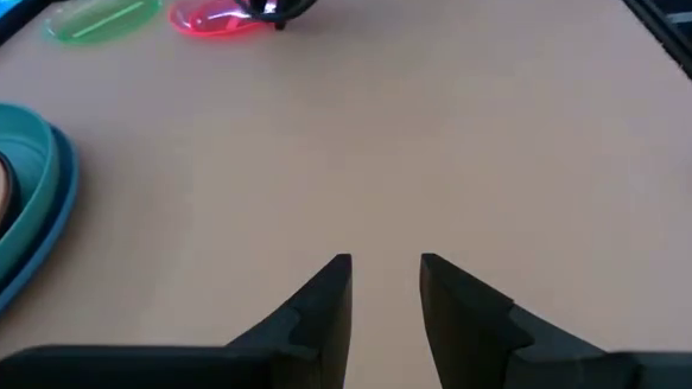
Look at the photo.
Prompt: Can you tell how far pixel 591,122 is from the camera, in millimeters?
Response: Estimated at 268 mm.

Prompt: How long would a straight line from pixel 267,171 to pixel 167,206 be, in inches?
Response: I'd say 2.9 in.

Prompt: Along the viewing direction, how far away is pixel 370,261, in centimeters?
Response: Depth: 22.1 cm.

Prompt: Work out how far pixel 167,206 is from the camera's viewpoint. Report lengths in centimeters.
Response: It's 26.9 cm away.

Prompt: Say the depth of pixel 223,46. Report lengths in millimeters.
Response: Looks like 404 mm.

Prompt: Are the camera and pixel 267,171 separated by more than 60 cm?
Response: no

